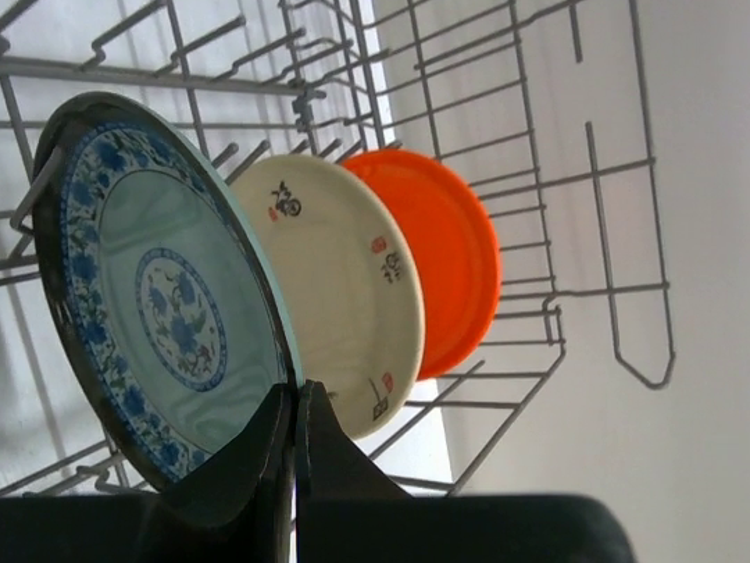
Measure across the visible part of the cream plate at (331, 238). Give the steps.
Real size ≈ 13.2 cm
Edge pixels: (295, 156), (395, 411)
Size in the image = √((395 - 295)² + (411 - 156)²) = 274 px
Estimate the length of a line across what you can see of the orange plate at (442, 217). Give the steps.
Real size ≈ 12.6 cm
Edge pixels: (402, 151), (472, 350)
Size in the image = √((472 - 402)² + (350 - 151)²) = 211 px
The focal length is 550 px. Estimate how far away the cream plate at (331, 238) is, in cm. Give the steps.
Distance from the camera = focal length · real size / size in the image = 550 · 13.2 / 274 = 26.5 cm
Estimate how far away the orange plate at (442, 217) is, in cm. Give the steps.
Distance from the camera = focal length · real size / size in the image = 550 · 12.6 / 211 = 32.8 cm
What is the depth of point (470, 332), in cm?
33.0
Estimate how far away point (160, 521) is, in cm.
3.5
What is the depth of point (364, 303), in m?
0.273
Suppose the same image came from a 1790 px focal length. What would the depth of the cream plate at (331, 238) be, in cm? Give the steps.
Distance from the camera = focal length · real size / size in the image = 1790 · 13.2 / 274 = 86.2 cm
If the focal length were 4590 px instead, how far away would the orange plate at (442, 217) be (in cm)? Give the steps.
Distance from the camera = focal length · real size / size in the image = 4590 · 12.6 / 211 = 274.1 cm
